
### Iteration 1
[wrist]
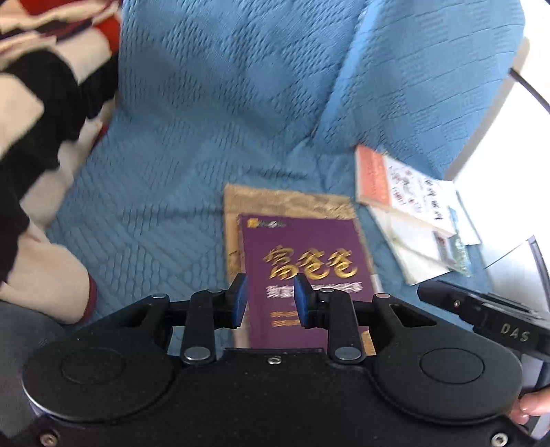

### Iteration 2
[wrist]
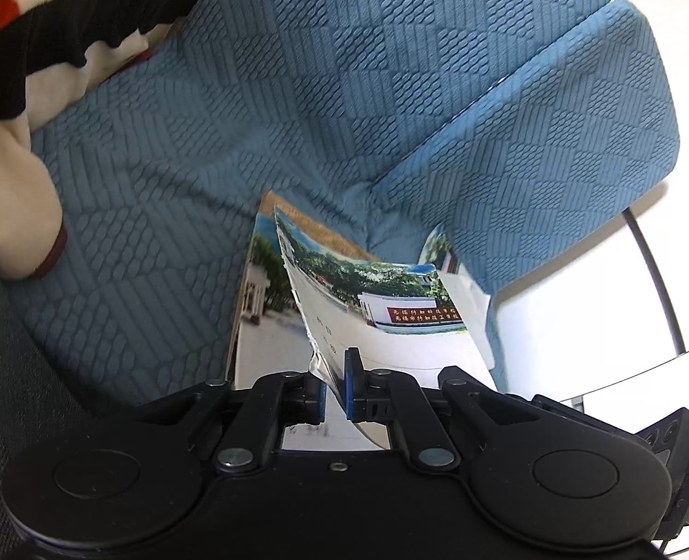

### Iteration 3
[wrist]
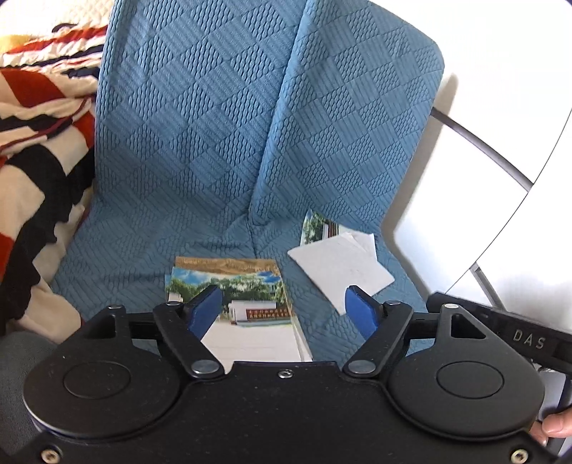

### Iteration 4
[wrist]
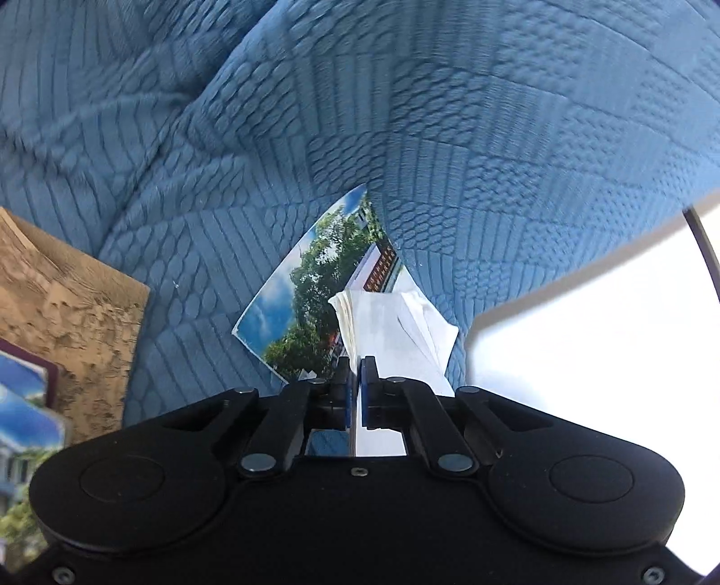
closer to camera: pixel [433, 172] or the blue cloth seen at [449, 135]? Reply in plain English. Going with the blue cloth seen at [449, 135].
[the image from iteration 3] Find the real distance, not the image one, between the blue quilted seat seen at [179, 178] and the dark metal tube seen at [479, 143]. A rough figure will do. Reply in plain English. Estimated: 70 cm.
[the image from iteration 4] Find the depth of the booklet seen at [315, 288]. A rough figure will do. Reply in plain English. Roughly 23 cm.
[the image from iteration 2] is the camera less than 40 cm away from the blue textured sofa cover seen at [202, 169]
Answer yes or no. yes
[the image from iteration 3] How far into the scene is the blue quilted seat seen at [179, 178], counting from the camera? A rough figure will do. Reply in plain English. I'd estimate 52 cm.
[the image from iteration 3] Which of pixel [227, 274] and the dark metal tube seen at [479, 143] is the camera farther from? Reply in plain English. The farther one is the dark metal tube seen at [479, 143].
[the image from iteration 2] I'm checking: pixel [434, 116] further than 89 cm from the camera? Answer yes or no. no
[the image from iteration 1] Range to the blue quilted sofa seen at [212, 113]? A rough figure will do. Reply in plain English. The depth is 40 cm.
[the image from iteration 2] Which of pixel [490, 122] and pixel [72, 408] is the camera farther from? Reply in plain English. Pixel [490, 122], it's more distant.
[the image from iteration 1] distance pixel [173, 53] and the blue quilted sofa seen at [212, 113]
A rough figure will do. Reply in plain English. About 12 cm apart.
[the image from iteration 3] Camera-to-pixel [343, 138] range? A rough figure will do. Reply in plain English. 53 cm.
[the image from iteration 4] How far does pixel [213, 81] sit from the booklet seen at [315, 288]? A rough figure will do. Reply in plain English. Around 16 cm.
